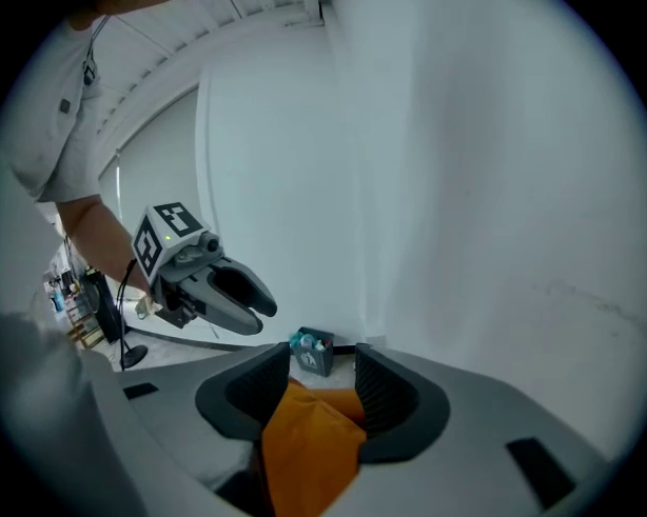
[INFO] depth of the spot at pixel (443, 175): 254 mm
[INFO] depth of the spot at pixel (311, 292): 957 mm
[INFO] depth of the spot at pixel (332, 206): 809 mm
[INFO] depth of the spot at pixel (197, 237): 179 mm
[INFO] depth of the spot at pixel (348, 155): 735 mm
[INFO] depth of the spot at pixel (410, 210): 414 mm
